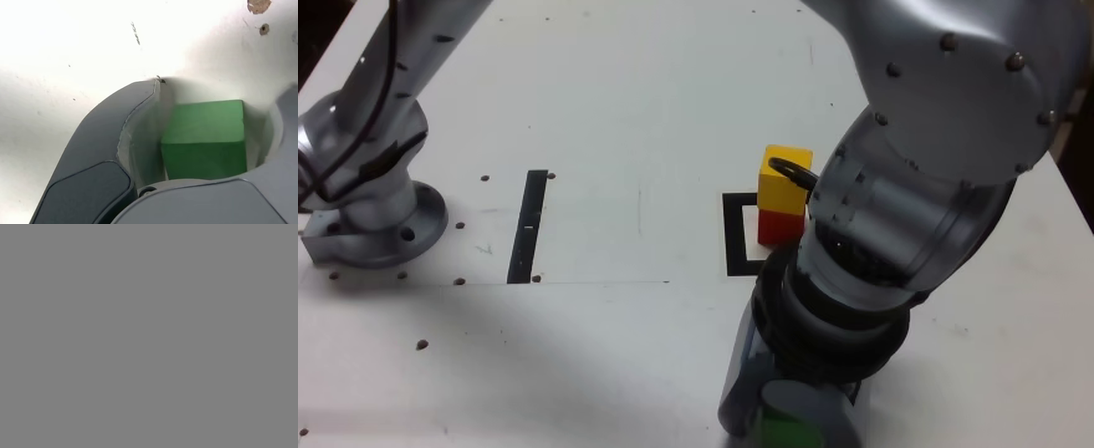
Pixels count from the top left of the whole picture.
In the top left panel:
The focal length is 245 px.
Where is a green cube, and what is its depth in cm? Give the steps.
Position in the image: (203, 140)
Edges: (161, 142), (245, 138)
Span in pixels = √((245 - 161)² + (142 - 138)²) = 84 px
True span ≈ 3.9 cm
Distance = focal length · true span / span in pixels = 245 · 3.9 / 84 = 11.4 cm
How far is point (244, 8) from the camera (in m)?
0.116
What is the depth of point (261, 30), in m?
0.118
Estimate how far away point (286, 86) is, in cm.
12.8
